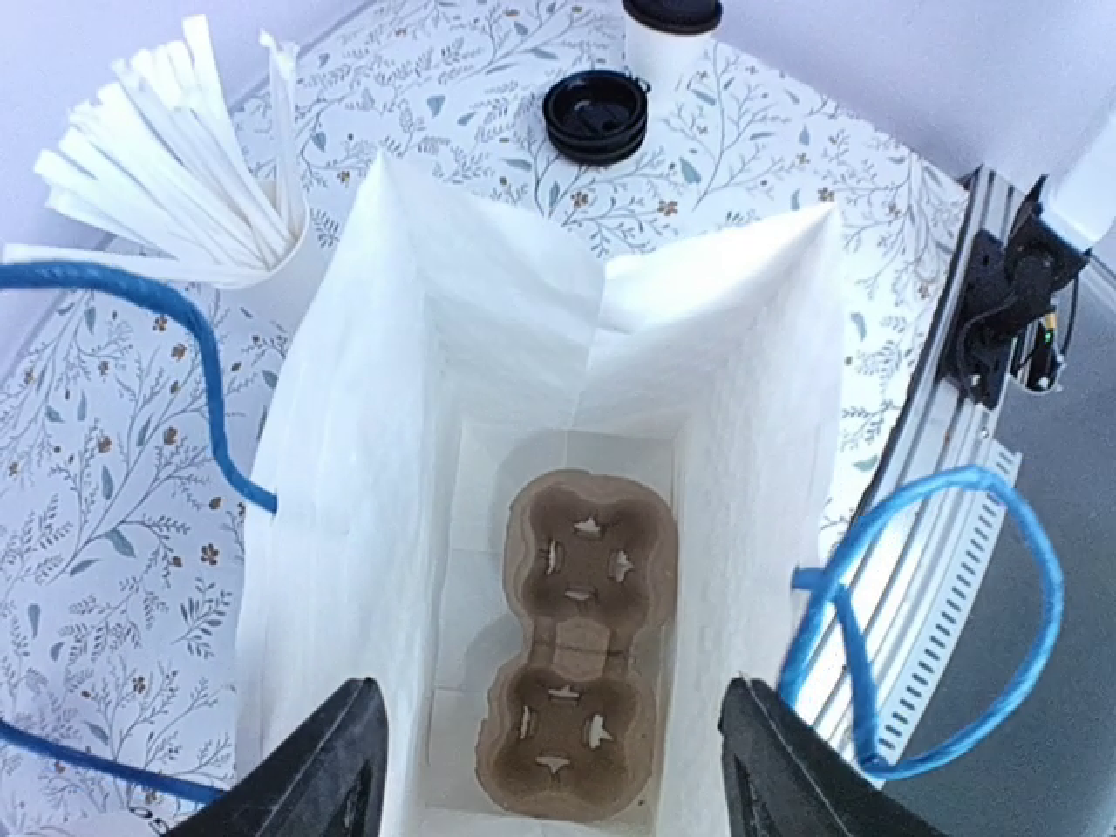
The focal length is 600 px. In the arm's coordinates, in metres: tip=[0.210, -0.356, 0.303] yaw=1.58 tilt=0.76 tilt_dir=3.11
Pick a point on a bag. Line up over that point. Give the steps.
Bag: at (471, 358)
Spot straight below the gripper: (540, 633)
Error right in the image ≈ -0.036 m
Error up in the image ≈ 0.137 m
Image right, in the arm's axes = (cos(yaw), sin(yaw)) = (cos(1.58), sin(1.58)) = (-0.009, 1.000)
Image up, in the arm's axes = (-sin(yaw), cos(yaw)) = (-1.000, -0.009)
Move = error right × image right + error up × image up = -0.036 × (-0.009, 1.000) + 0.137 × (-1.000, -0.009) = (-0.137, -0.037) m
New position = tip + move = (0.210, -0.356) + (-0.137, -0.037) = (0.073, -0.393) m
Length of the move = √((-0.137)² + (-0.037)²) = 0.142 m
Lined up before moving (within 0.02 m)? 0.142 ≥ 0.02, so no
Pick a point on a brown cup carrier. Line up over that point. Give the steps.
Brown cup carrier: at (590, 550)
Spot straight below the gripper: (540, 633)
Error right in the image ≈ 0.033 m
Error up in the image ≈ 0.054 m
Image right, in the arm's axes = (cos(yaw), sin(yaw)) = (cos(1.58), sin(1.58)) = (-0.009, 1.000)
Image up, in the arm's axes = (-sin(yaw), cos(yaw)) = (-1.000, -0.009)
Move = error right × image right + error up × image up = 0.033 × (-0.009, 1.000) + 0.054 × (-1.000, -0.009) = (-0.054, 0.033) m
New position = tip + move = (0.210, -0.356) + (-0.054, 0.033) = (0.156, -0.323) m
Length of the move = √((-0.054)² + 0.033²) = 0.063 m
Lined up before moving (within 0.02 m)? 0.063 ≥ 0.02, so no
